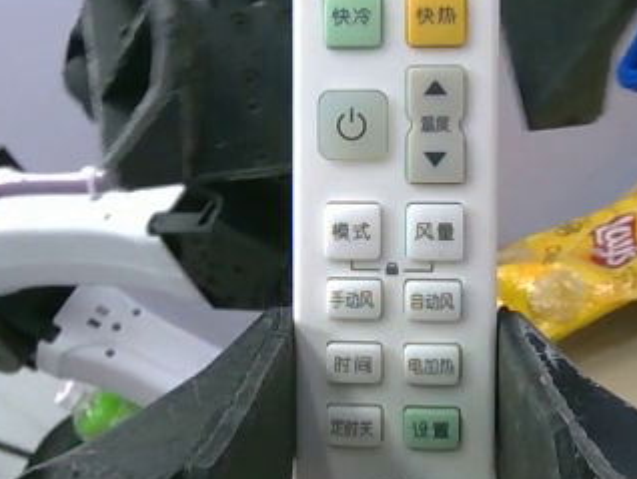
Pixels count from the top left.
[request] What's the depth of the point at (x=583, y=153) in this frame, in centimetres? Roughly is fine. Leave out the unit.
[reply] 74
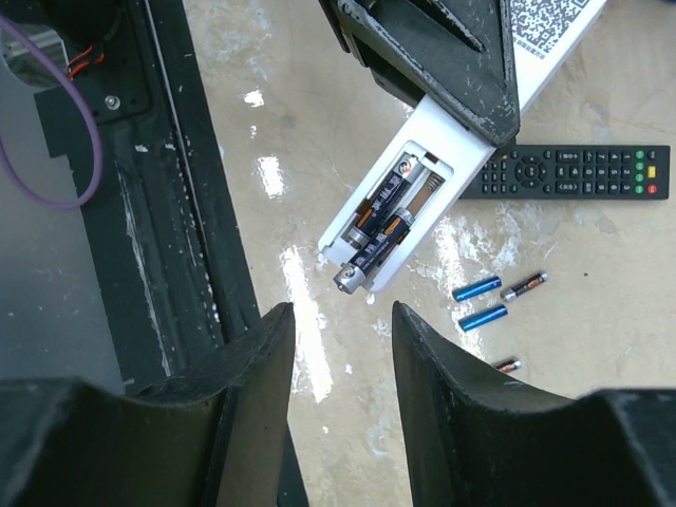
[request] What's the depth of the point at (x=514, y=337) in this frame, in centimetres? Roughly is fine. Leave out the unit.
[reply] 38
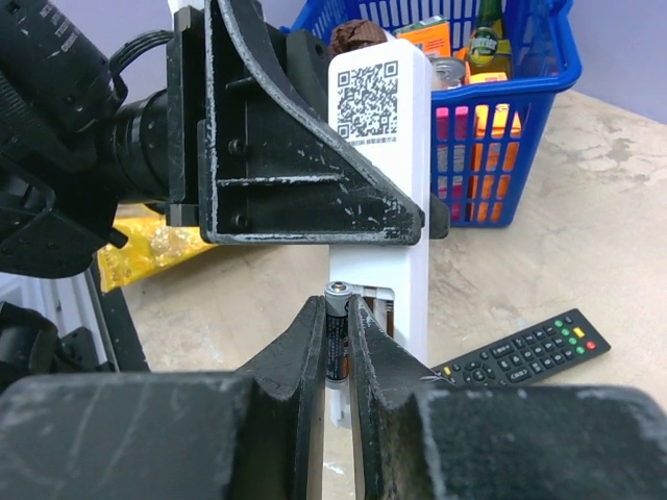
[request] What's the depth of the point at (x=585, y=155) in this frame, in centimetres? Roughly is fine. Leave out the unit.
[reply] 52
